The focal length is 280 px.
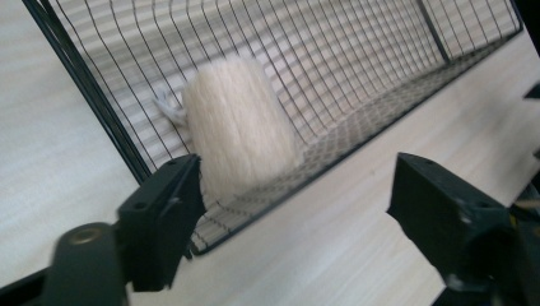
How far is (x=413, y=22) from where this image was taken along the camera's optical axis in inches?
12.71

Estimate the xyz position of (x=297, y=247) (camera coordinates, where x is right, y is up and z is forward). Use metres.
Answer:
(0.023, -0.079, 0.232)

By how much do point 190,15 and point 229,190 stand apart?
0.487 ft

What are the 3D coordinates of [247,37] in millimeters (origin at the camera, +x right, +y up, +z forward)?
(-19, 99, 236)

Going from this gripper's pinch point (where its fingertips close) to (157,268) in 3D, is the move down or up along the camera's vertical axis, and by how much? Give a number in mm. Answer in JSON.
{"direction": "down", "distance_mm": 21}

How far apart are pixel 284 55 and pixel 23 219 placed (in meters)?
0.222

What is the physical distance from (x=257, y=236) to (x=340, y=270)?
3.40 inches

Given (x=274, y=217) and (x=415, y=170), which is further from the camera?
(x=274, y=217)

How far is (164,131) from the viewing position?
20.1 cm

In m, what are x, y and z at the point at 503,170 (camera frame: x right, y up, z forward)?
(0.307, -0.022, 0.361)

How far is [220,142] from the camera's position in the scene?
157 millimetres

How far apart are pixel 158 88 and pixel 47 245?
0.122 meters

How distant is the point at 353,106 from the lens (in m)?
0.272

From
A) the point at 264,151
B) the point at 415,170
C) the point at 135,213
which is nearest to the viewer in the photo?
the point at 135,213

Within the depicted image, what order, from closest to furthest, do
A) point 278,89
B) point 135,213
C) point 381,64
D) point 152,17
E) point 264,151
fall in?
1. point 135,213
2. point 264,151
3. point 152,17
4. point 278,89
5. point 381,64

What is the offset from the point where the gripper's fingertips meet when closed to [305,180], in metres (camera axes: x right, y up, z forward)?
(0.009, -0.007, 0.034)

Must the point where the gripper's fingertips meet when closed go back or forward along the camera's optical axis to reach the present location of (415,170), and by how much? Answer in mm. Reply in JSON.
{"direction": "back", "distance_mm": 30}

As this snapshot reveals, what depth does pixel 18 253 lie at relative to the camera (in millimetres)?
161

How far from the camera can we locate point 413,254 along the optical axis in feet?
0.924

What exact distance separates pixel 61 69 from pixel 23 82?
2.2 centimetres

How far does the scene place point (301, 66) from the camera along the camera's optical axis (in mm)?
254

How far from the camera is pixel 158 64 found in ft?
0.672

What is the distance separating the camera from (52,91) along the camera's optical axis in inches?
6.94

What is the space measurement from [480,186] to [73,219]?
0.417 meters

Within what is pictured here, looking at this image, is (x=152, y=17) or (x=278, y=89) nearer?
(x=152, y=17)

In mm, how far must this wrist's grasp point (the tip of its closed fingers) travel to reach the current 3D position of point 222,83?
75

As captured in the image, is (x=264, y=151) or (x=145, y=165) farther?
(x=145, y=165)
